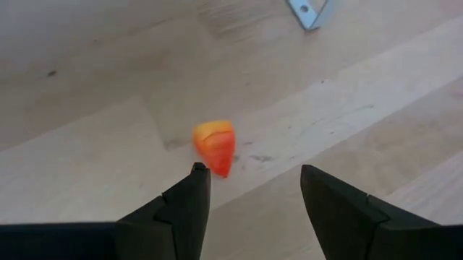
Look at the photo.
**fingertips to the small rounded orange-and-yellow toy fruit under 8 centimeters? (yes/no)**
yes

